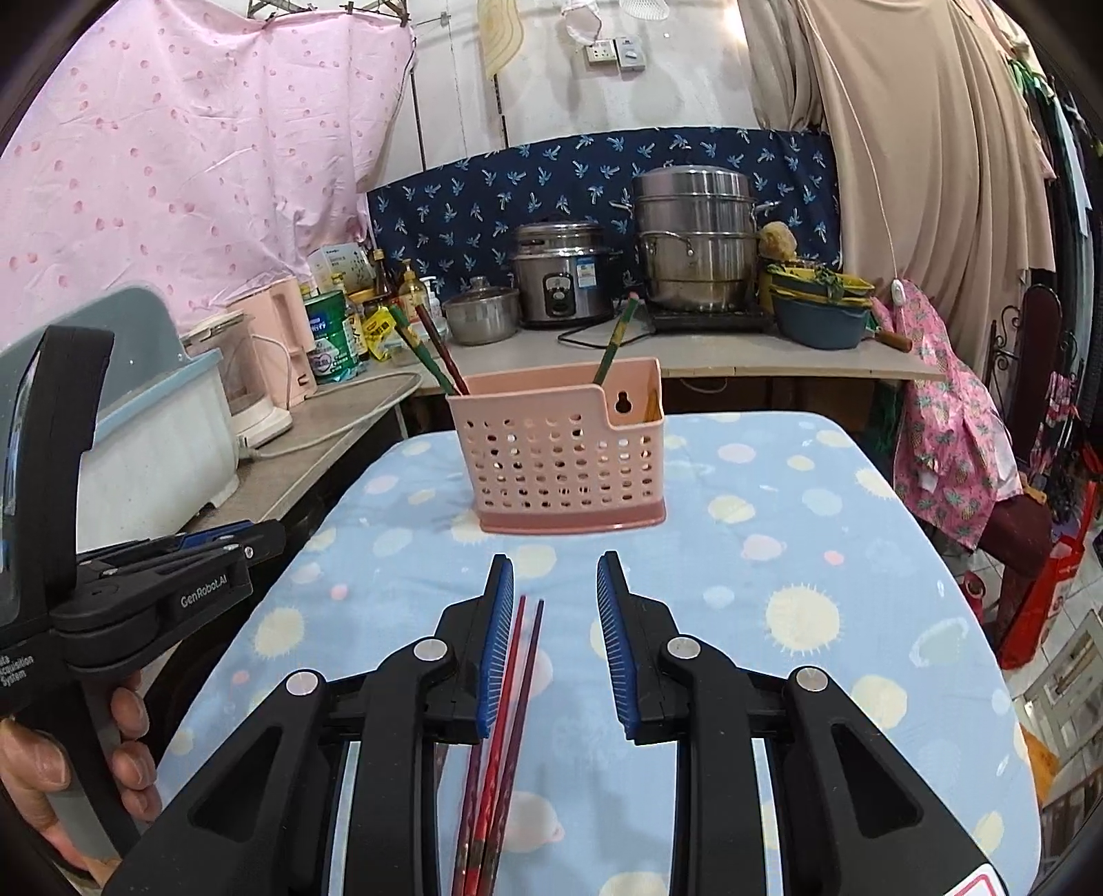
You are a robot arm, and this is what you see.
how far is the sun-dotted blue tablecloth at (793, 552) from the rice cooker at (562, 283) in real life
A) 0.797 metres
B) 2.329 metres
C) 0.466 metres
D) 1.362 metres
A) 0.797 metres
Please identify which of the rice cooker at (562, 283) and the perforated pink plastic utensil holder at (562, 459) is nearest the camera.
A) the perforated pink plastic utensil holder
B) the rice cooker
A) the perforated pink plastic utensil holder
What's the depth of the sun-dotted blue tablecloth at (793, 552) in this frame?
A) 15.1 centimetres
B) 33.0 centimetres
B) 33.0 centimetres
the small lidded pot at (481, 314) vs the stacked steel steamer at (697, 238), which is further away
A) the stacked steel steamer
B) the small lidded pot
B) the small lidded pot
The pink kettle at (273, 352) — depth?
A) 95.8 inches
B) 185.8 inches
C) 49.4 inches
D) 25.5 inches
D) 25.5 inches
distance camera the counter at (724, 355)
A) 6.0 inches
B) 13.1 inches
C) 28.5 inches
C) 28.5 inches
